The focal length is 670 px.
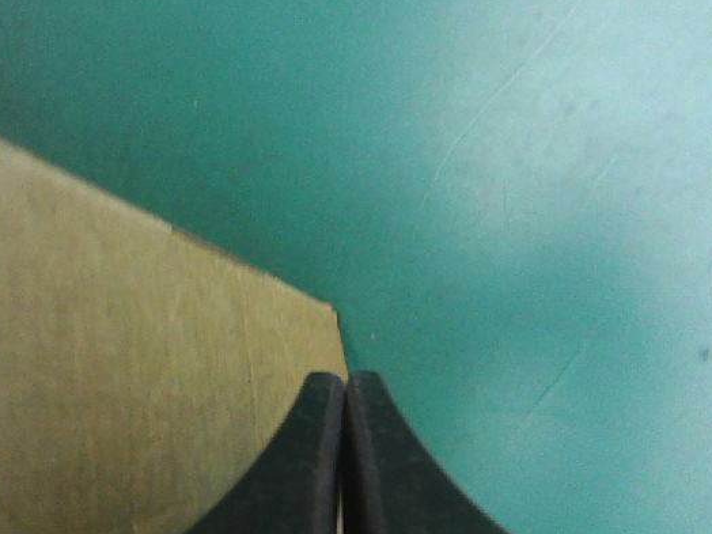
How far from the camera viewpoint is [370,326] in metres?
0.245

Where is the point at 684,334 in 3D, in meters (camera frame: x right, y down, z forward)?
(0.101, 0.021, 0.212)

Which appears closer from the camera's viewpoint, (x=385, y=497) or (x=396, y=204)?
(x=385, y=497)

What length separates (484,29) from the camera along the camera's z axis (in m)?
0.225

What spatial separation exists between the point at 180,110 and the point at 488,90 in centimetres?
12.0

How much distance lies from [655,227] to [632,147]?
0.085 feet

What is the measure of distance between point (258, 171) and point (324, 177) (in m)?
0.027

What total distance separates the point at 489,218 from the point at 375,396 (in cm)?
13.3

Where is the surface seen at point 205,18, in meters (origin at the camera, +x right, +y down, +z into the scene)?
(-0.058, -0.097, 0.257)

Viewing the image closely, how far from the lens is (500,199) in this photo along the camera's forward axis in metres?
0.227

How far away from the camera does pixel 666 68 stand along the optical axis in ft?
0.684

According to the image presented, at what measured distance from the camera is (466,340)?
234 millimetres

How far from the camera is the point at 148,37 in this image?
26.5 cm

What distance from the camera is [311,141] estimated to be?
248 millimetres

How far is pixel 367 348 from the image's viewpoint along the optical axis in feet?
0.806

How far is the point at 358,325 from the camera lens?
9.70 inches

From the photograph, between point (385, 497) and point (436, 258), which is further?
point (436, 258)

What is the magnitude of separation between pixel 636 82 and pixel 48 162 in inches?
9.11

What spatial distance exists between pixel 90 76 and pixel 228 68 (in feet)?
0.212

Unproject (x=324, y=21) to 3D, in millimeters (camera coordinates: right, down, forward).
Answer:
(-12, -90, 243)
